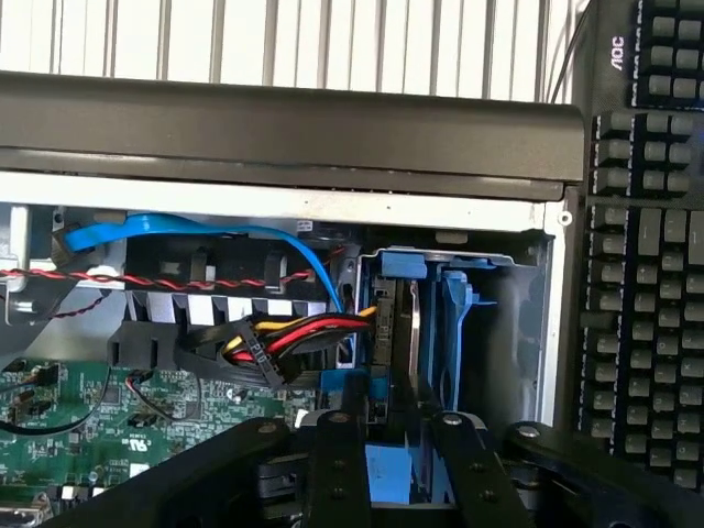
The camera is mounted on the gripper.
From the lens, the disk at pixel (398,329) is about 17.0 cm away.
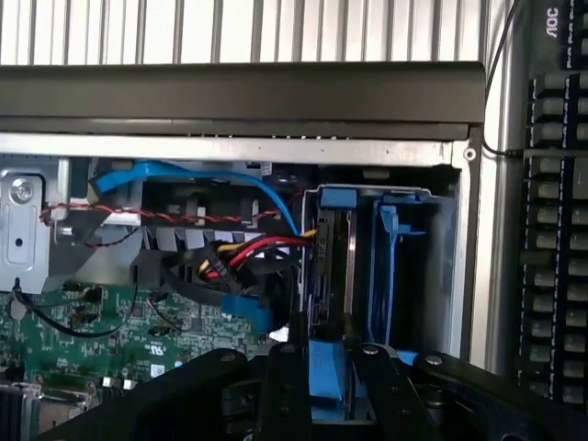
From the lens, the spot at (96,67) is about 18.0 cm away.
